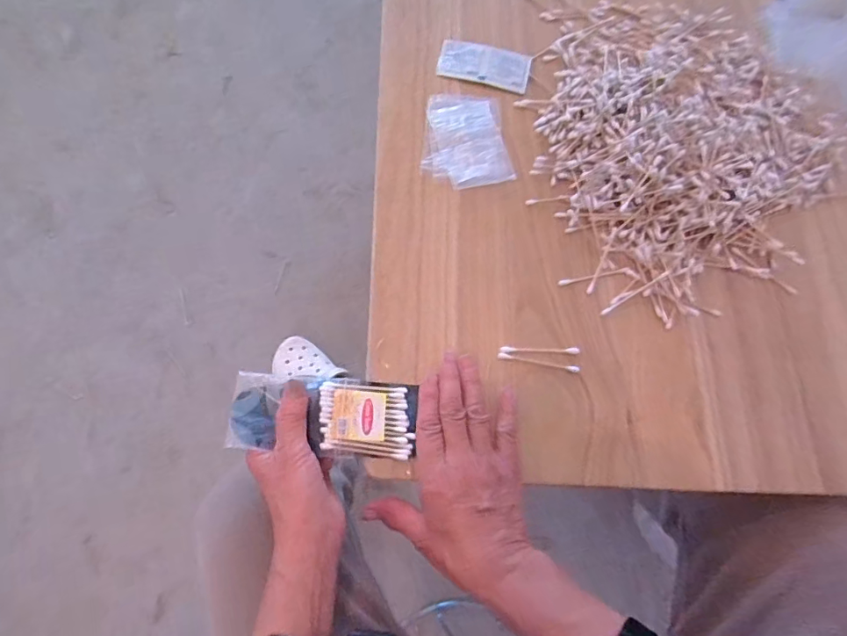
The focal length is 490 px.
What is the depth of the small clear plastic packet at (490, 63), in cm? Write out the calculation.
Edges: (439, 55), (530, 76)
Physical span ≈ 10.4 cm
Apparent span = √((530 − 439)² + (76 − 55)²) = 93 px
Distance from the camera = focal length × physical span / apparent span = 490 × 10.4 / 93 = 54.8 cm
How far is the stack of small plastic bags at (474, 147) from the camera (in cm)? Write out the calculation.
Edges: (421, 167), (514, 168)
Physical span ≈ 9.7 cm
Apparent span = √((514 − 421)² + (168 − 167)²) = 93 px
Distance from the camera = focal length × physical span / apparent span = 490 × 9.7 / 93 = 51.1 cm
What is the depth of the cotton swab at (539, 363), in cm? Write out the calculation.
Edges: (497, 356), (581, 370)
Physical span ≈ 7.5 cm
Apparent span = √((581 − 497)² + (370 − 356)²) = 85 px
Distance from the camera = focal length × physical span / apparent span = 490 × 7.5 / 85 = 43.2 cm
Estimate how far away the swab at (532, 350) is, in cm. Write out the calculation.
Edges: (498, 350), (580, 351)
Physical span ≈ 7.4 cm
Apparent span = √((580 − 498)² + (351 − 350)²) = 82 px
Distance from the camera = focal length × physical span / apparent span = 490 × 7.4 / 82 = 44.2 cm
